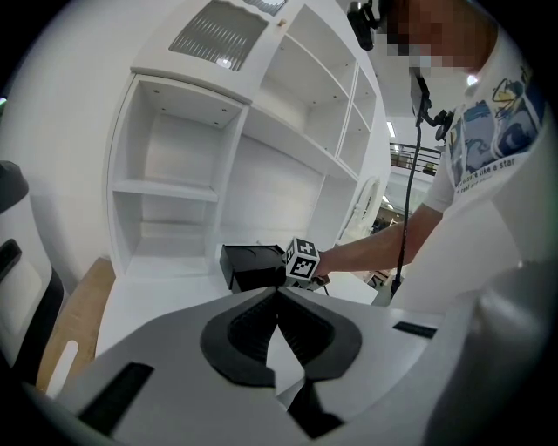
Say whether pixel x=273, y=130 sits closer to the lens than pixel x=168, y=185 does. Yes or no?
No.
What depth would a depth sensor at the camera report for pixel x=396, y=196? Use inches.
~129.4 in.
How far from the camera would you say pixel x=201, y=178 is? Use inches.
~18.1 in.
